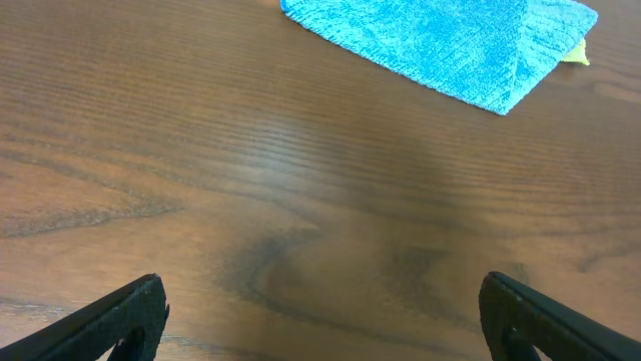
Query: What horizontal-and-vertical displacement aligns the gripper with the blue cloth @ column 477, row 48?
Result: I'd say 13.2 cm to the right and 5.8 cm up.
Query: depth from camera for the blue cloth
Result: Depth: 27.1 cm.
